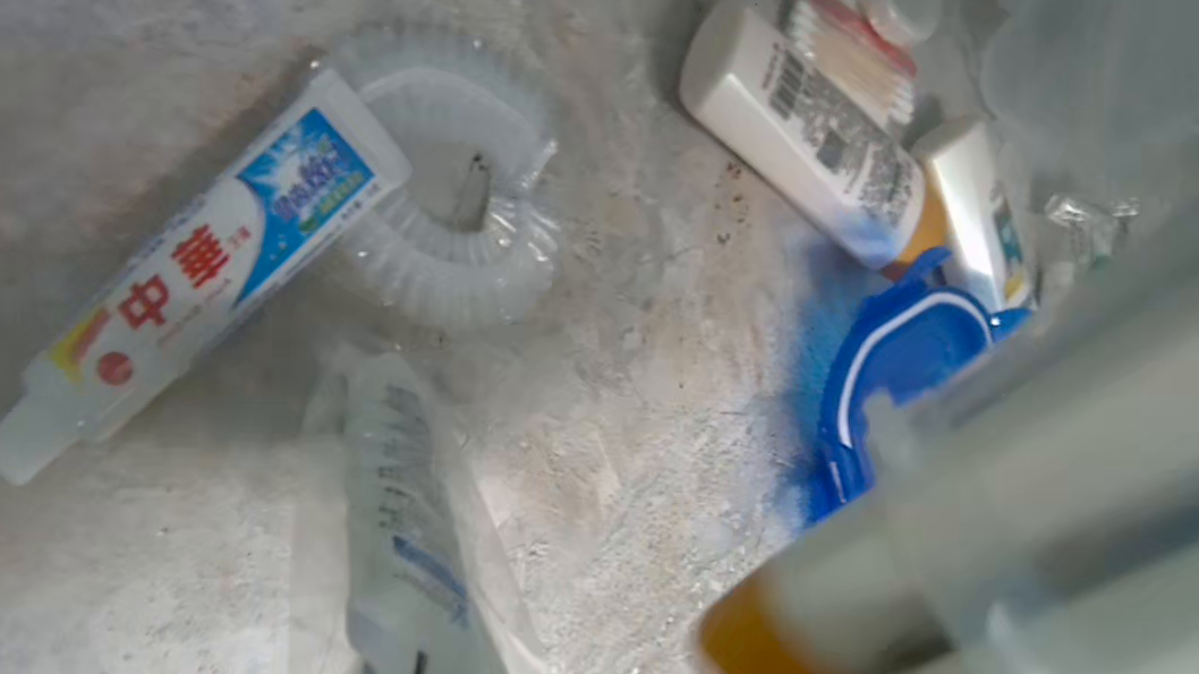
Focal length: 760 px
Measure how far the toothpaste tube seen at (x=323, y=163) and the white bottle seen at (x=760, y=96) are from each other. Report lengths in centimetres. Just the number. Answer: 13
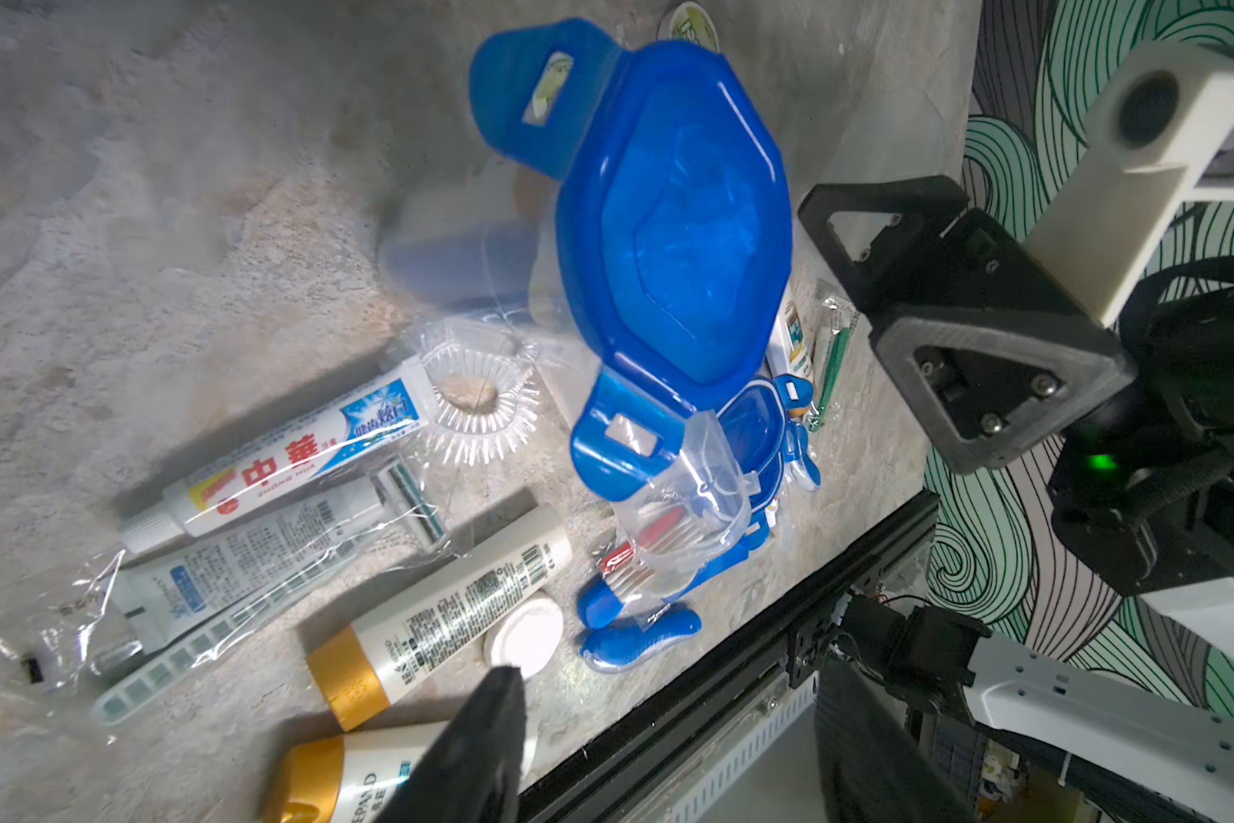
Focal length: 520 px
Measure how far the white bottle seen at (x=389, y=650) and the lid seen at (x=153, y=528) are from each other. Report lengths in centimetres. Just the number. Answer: 10
